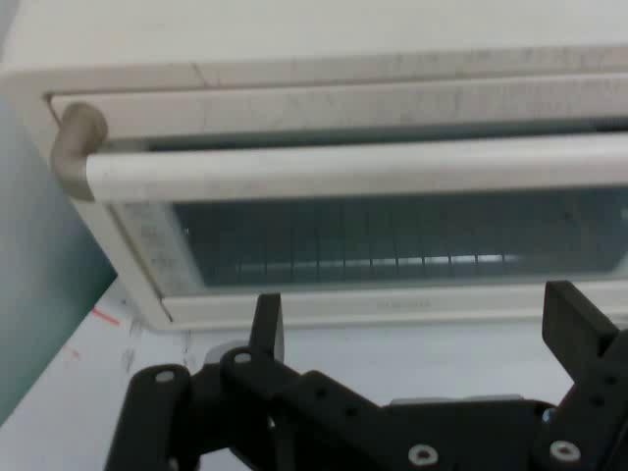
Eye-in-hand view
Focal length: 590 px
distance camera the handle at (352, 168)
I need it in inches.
Roughly 10.5 inches.
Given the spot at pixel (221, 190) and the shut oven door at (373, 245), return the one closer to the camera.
The spot at pixel (221, 190).
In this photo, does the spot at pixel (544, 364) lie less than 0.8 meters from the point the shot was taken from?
Yes.
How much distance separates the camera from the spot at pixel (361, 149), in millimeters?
Roughly 271 millimeters.
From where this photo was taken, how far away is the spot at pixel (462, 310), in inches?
Roughly 20.5 inches.
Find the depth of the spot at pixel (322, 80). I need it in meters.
Roughly 0.286 meters.
